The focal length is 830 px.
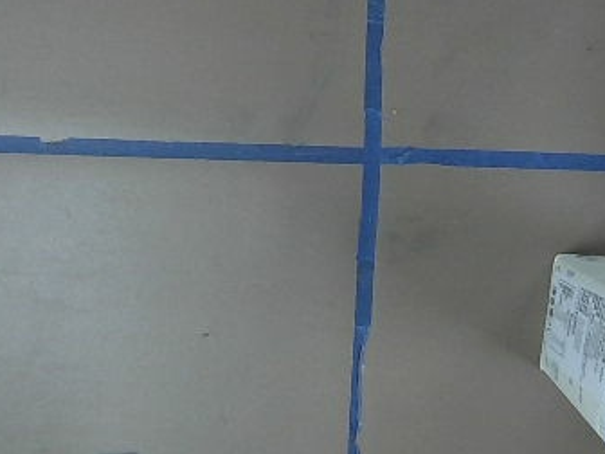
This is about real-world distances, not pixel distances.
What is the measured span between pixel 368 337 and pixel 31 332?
0.651 ft

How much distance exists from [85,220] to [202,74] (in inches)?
4.29

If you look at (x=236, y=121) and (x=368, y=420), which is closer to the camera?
(x=236, y=121)

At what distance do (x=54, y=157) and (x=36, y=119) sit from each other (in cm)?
2.4

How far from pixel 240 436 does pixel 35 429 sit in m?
0.122

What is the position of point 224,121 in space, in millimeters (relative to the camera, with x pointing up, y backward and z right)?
(61, -478, -45)

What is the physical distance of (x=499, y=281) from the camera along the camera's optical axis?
496 mm

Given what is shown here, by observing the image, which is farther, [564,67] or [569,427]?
[569,427]

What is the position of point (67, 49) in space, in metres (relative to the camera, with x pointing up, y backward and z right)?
(0.101, -0.471, -0.133)

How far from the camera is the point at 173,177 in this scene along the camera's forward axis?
485 mm

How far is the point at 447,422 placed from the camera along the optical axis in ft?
1.681

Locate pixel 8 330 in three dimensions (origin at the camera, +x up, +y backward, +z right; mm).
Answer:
(-60, -502, -173)

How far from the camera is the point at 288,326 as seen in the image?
1.645 feet

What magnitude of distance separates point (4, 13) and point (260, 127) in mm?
157

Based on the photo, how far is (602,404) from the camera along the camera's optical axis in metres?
0.404

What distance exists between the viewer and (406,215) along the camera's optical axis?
0.488 metres

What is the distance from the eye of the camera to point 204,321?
501 millimetres

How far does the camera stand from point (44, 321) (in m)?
0.501

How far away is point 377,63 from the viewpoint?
472 mm

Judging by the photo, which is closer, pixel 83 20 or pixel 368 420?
pixel 83 20

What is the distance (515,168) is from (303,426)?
20.0 centimetres
